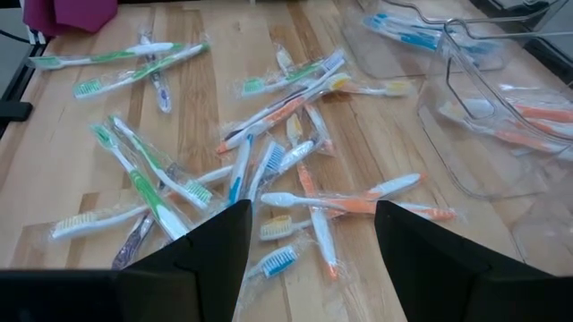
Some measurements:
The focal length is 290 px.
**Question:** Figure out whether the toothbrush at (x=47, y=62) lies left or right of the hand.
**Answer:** I'm going with left.

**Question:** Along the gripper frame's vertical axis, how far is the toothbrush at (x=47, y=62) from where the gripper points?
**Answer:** It's 4.6 cm up.

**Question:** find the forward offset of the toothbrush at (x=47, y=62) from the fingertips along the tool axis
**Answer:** Still 30.5 cm.

